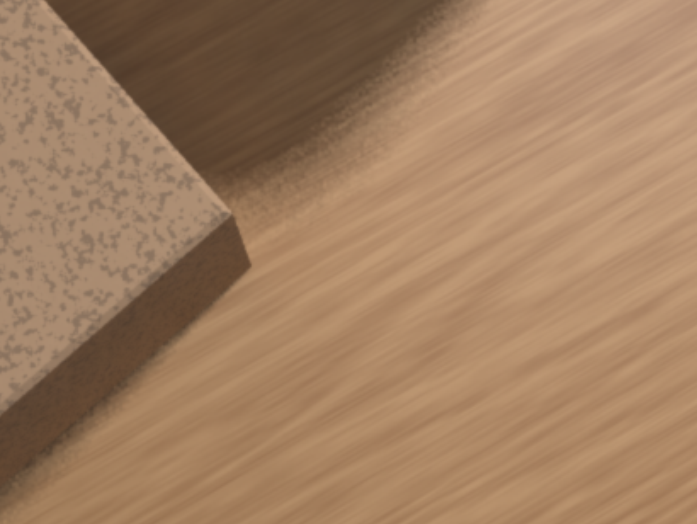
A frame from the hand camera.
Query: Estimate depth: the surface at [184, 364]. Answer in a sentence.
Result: The range from the camera to the surface at [184, 364] is 14.8 cm.
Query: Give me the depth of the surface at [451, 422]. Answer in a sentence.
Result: The camera is separated from the surface at [451, 422] by 15.1 cm.
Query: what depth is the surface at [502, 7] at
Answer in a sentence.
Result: The surface at [502, 7] sits 16.0 cm from the camera.
